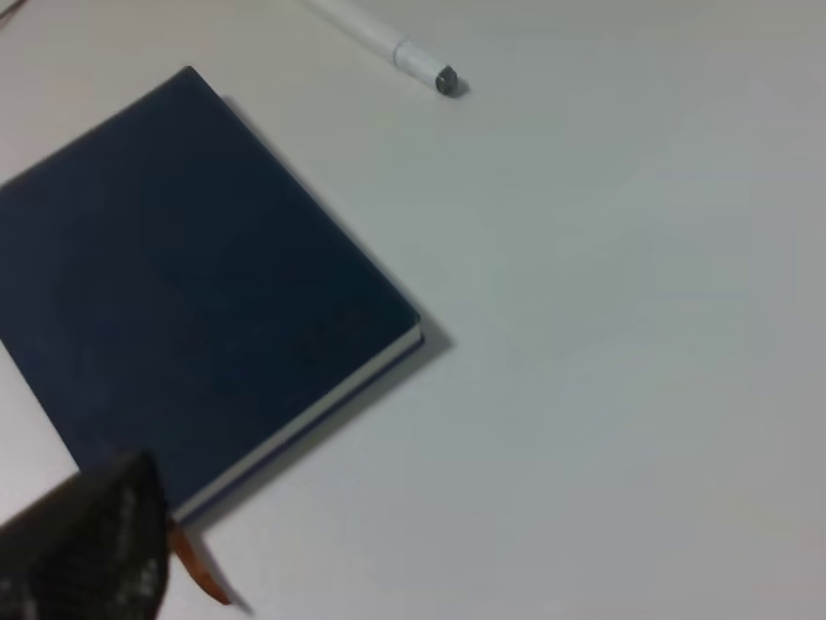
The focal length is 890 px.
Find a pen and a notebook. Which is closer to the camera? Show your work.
Pen: pixel (359, 28), depth ≈ 54.7 cm
Notebook: pixel (177, 279), depth ≈ 44.0 cm
Comparison: 44.0 < 54.7
Closer to the camera: notebook
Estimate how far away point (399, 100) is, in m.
0.52
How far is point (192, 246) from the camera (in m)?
0.45
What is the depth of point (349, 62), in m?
0.54
